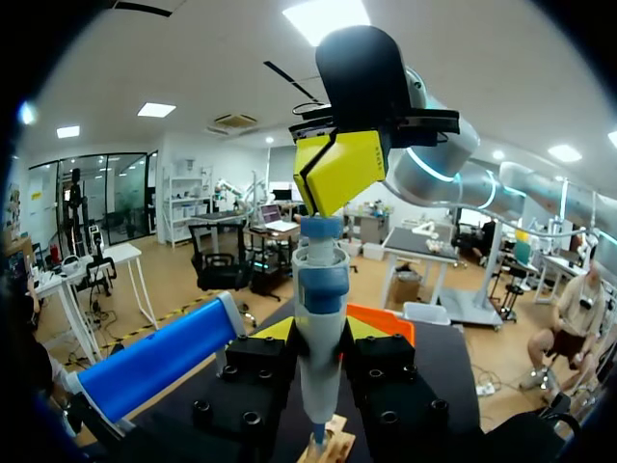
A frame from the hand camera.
depth from camera for the spot at pixel (x=273, y=219) -> 7.8 feet
Judging from the image, how far is the spot at pixel (x=357, y=283) from the spot at pixel (x=186, y=132)? -> 15.9 feet
Which is farther from the spot the photo was taken from, the spot at pixel (x=414, y=268) or the spot at pixel (x=393, y=294)? -> the spot at pixel (x=414, y=268)
How far away does the spot at pixel (x=463, y=229) sit from the point where this was shot? -> 12.9 feet
Less than 5 feet from the camera: is that where the spot at pixel (x=252, y=95) is? -> no
What's the camera depth reading for the spot at pixel (x=357, y=283)? -> 9.1 feet
Let me know the depth of the spot at pixel (x=186, y=132). -> 11.7 feet
